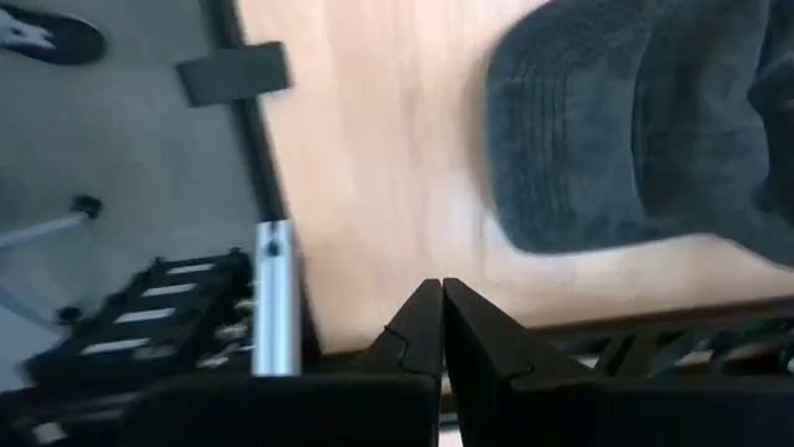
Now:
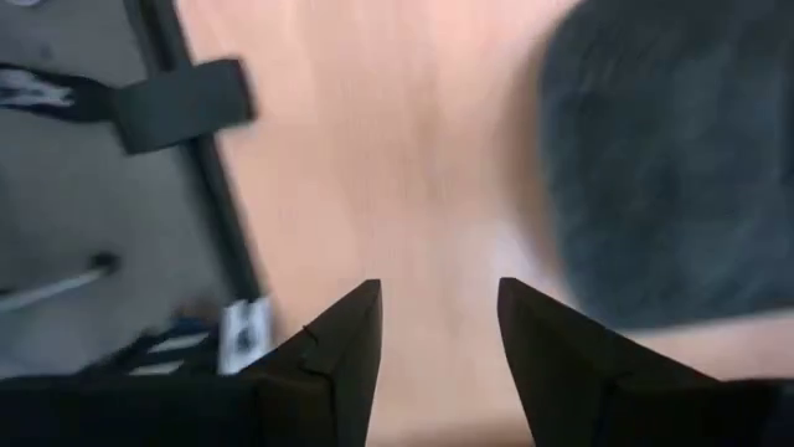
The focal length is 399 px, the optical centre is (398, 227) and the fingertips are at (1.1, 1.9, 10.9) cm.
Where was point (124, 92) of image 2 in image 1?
[191, 63]
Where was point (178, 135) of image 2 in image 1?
[229, 96]
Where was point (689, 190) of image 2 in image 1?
[573, 155]
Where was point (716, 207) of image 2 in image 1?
[590, 167]
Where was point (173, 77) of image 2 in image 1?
[229, 53]
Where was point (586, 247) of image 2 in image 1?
[509, 189]
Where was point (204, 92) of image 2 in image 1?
[252, 66]
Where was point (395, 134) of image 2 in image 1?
[389, 105]
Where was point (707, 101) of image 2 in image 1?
[587, 97]
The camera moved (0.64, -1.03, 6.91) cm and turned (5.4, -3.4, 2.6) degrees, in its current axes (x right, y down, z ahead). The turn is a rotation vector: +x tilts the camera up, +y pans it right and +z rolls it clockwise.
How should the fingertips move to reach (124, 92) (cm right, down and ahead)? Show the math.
In image 1: (191, 63)
Lens distortion: small
With the camera's turn undone = (191, 63) rotated by (-5.4, 3.4, -2.6) degrees = (220, 118)
Parallax in x = 220 - 124 = 96 px
Pixels from centre = 220 - 398 = -178 px
Depth = (focal length * move right - pixels from centre * move ahead) / parallax = (399 * 0.64 - (-178) * 6.91) / 96 = (255.36 - (-1229.98)) / 96 = 1485.34 / 96 = 15.5 cm
Right of the camera: about -10.8 cm
Down from the camera: about -5.3 cm
Offset = (right, down, depth) - fingertips = (-10.8, -5.3, 15.5) - (1.1, 1.9, 10.9) = (-11.9, -7.2, 4.6) cm
Between the fingers? no
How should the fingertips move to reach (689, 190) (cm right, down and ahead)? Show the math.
In image 1: (573, 155)
Lens distortion: small
With the camera's turn undone = (573, 155) rotated by (-5.4, 3.4, -2.6) degrees = (597, 183)
Parallax in x = 597 - 689 = -92 px
Pixels from centre = 597 - 398 = 199 px
Depth = (focal length * move right - pixels from centre * move ahead) / parallax = (399 * 0.64 - 199 * 6.91) / (-92) = (255.36 - 1375.09) / (-92) = -1119.73 / (-92) = 12.2 cm
Right of the camera = (x - centre x) * depth / focal length = (689 - 398) * 12.2 / 399 = 8.9 cm
Down from the camera = (y - centre y) * depth / focal length = (190 - 227) * 12.2 / 399 = -1.1 cm
Offset = (right, down, depth) - fingertips = (8.9, -1.1, 12.2) - (1.1, 1.9, 10.9) = (7.8, -3.0, 1.3) cm
Between the fingers? no
